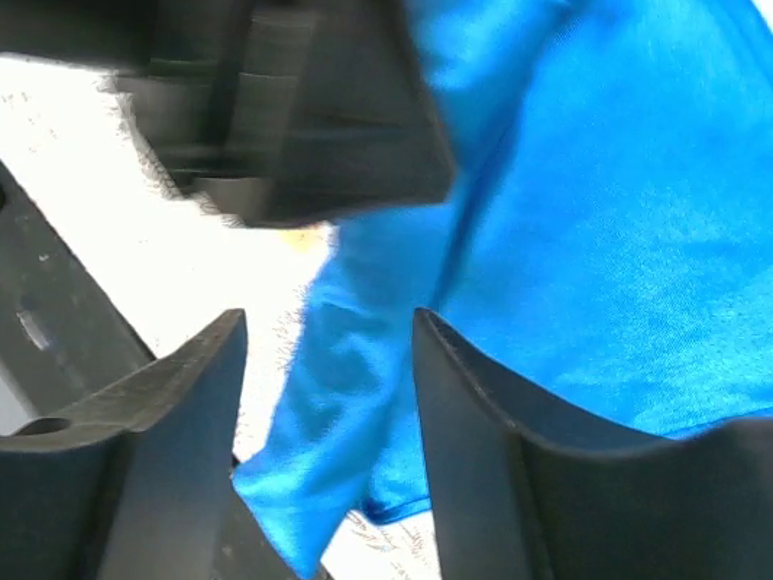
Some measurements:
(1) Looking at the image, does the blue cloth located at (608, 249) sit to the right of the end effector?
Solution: yes
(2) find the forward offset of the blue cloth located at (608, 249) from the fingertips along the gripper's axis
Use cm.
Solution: About 3.4 centimetres along the axis.
